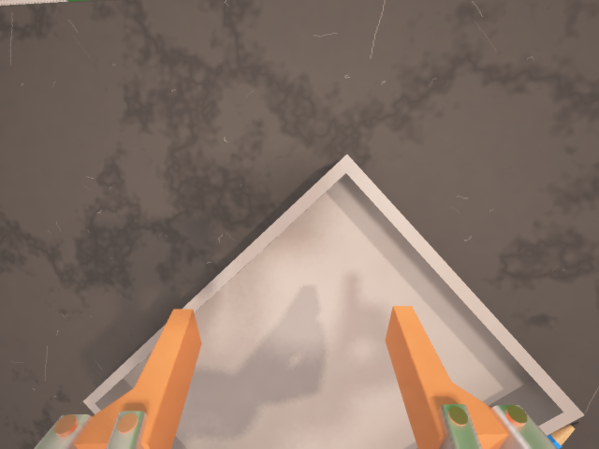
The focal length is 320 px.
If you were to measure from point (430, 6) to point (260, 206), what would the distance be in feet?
0.458

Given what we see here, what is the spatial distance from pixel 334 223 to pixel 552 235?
0.116 m

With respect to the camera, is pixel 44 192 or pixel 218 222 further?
pixel 44 192

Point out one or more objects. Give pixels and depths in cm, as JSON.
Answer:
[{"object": "tray", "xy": [329, 330], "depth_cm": 19.7}]

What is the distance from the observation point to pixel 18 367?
25.4cm

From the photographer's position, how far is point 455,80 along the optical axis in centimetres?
16.5

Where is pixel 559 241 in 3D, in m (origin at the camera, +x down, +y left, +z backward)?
(0.009, -0.138, -0.168)

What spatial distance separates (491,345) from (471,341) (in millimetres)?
11

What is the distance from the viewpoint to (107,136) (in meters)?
0.206

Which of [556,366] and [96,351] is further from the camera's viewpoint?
[96,351]

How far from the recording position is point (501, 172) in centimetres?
16.8

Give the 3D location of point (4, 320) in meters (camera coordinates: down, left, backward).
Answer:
(0.076, 0.233, -0.249)

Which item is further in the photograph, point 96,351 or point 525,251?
point 96,351

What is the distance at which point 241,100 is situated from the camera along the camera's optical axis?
0.612 ft

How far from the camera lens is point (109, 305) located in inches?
8.98

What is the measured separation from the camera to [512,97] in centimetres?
16.1

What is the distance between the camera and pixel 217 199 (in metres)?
0.200

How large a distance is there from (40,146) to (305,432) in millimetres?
266
